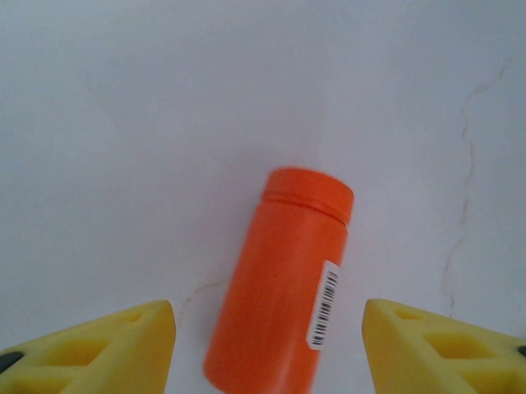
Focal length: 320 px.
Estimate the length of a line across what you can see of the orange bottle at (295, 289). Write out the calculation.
Physical span ≈ 5.0 cm
Edges: (235, 271), (332, 301)
Apparent span = √((332 - 235)² + (301 - 271)²) = 102 px
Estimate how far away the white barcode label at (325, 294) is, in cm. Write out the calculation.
Physical span ≈ 4.0 cm
Edges: (312, 349), (333, 263)
Apparent span = √((333 - 312)² + (349 - 263)²) = 89 px
Depth = focal length × physical span / apparent span = 320 × 4.0 / 89 = 14.4 cm
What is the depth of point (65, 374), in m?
0.06
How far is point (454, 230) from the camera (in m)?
0.21
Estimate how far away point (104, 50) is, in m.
0.24
